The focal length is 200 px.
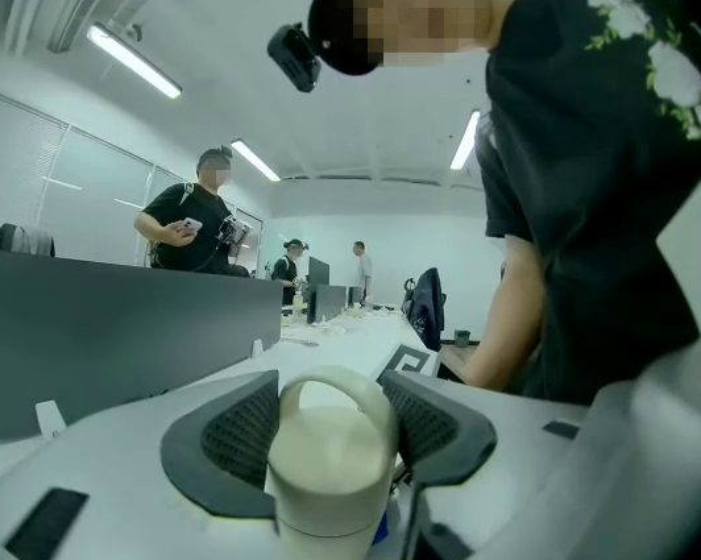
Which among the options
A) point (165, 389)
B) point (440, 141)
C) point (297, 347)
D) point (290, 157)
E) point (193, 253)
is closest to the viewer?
point (165, 389)

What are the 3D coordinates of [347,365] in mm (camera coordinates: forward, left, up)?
(594, 7, -268)

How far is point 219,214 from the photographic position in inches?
37.96

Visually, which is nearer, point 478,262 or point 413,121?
point 413,121

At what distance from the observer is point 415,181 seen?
3880mm

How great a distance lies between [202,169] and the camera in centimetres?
88.3

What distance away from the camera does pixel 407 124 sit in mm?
2478

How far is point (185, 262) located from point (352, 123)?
10.113 feet

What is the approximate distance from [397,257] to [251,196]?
10.391ft

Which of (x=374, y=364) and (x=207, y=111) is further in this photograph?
(x=207, y=111)

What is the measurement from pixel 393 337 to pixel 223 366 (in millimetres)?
786

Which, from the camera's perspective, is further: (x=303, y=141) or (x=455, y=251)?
(x=455, y=251)

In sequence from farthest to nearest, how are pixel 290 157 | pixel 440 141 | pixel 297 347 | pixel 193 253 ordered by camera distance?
pixel 290 157 > pixel 440 141 > pixel 193 253 > pixel 297 347

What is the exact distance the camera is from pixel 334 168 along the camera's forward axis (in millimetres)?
3853

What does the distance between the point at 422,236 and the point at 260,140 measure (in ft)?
11.655

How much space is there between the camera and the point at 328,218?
4112 mm

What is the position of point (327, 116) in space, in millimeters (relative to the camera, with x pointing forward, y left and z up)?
(2464, 289, 2461)

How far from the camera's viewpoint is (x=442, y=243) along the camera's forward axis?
373.9 cm

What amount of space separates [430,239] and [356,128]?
240.7cm

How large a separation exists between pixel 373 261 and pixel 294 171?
8.771 ft

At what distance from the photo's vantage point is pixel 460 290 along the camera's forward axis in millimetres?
3627

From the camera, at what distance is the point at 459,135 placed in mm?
2483

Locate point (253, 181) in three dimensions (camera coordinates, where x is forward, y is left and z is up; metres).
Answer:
(3.497, 1.939, 2.037)
